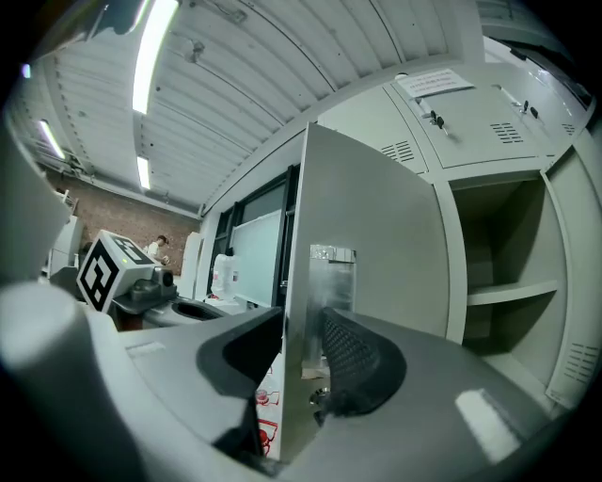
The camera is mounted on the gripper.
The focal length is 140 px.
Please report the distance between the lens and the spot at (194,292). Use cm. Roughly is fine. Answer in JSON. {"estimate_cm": 275}
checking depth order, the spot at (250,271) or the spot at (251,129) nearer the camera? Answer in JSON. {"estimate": "spot at (251,129)"}
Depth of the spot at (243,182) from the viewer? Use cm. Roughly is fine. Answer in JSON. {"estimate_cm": 230}
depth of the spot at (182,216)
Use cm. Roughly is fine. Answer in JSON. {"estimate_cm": 348}
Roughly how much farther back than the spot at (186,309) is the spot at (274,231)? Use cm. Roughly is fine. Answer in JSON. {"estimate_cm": 174}
